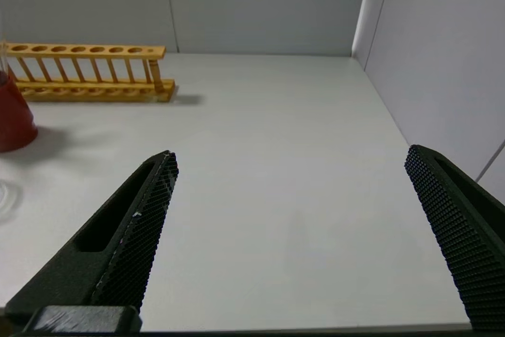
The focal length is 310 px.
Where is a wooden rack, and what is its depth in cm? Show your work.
Location: (48, 87)
Edges: (90, 101), (91, 45)
Size in the image = √((91 - 90)² + (101 - 45)²) = 56 px
Real size ≈ 9.3 cm
Depth = focal length × real size / size in the image = 310 × 9.3 / 56 = 51.5 cm
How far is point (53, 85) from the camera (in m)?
0.538
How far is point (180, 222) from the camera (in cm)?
35.5
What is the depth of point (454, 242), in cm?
9.3
